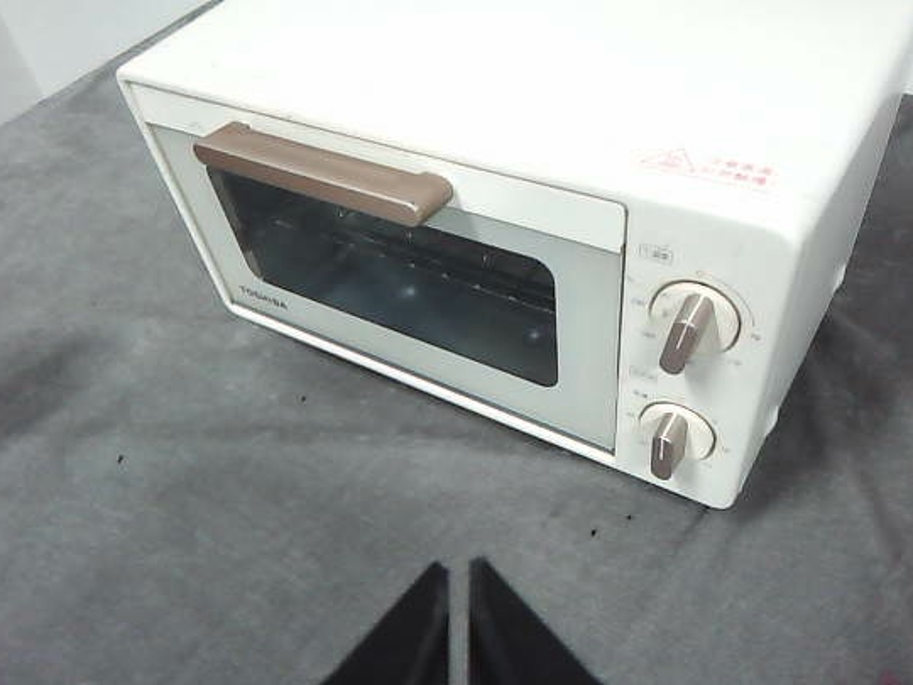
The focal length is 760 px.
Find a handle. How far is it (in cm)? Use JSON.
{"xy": [398, 195], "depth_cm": 33.6}
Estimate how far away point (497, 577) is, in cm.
11.1
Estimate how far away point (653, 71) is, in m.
0.340
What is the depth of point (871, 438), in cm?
44.0
